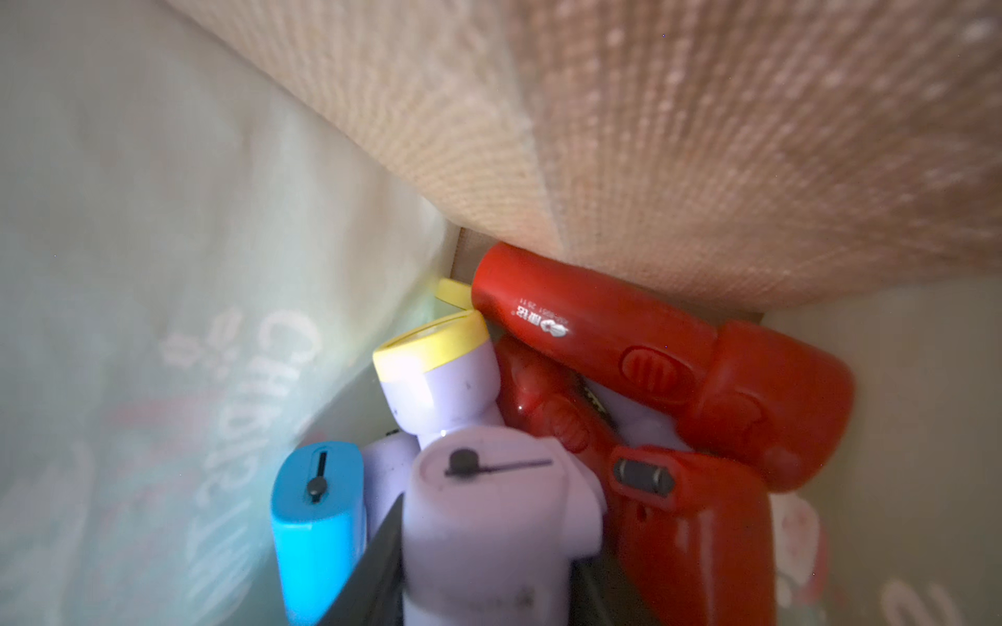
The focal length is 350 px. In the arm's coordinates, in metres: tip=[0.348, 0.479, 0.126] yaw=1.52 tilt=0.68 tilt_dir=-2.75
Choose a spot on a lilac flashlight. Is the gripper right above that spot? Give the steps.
Lilac flashlight: pixel (488, 504)
Where the gripper would land: (488, 512)
Offset right in the image ≈ 0.009 m
Offset up in the image ≈ 0.012 m
Image right, in the arm's axes = (cos(yaw), sin(yaw)) = (cos(1.52), sin(1.52)) = (0.051, 0.999)
Image up, in the arm's axes = (-sin(yaw), cos(yaw)) = (-0.999, 0.051)
Move = offset right × image right + offset up × image up = 0.009 × (0.051, 0.999) + 0.012 × (-0.999, 0.051) = (-0.012, 0.010) m
New position = tip + move = (0.348, 0.479) + (-0.012, 0.010) = (0.336, 0.489) m
Distance to move = √((-0.012)² + 0.010²) = 0.016 m
Lined up (within 0.02 m)? 0.016 < 0.02, so yes
